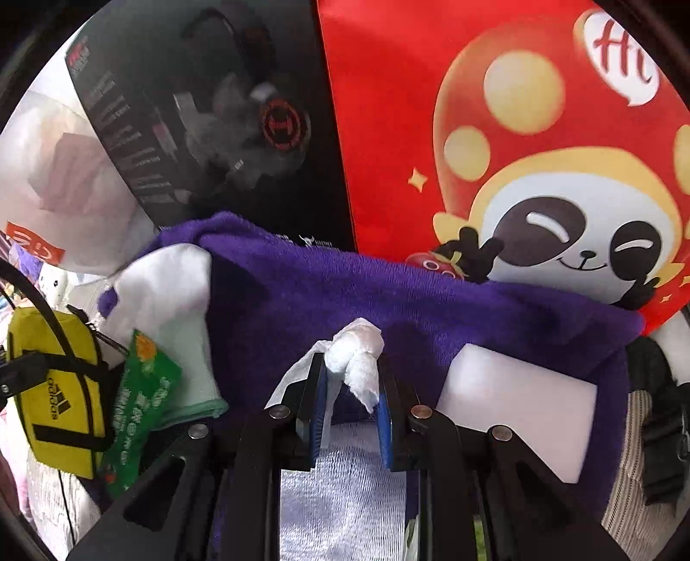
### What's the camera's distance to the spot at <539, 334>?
0.102 m.

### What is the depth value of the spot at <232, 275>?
0.155 m.

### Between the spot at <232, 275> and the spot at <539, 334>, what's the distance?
0.174 m.

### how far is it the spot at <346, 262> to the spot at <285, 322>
0.053 m.

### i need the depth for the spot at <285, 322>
0.153 m.

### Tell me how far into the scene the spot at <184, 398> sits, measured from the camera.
0.117 m.

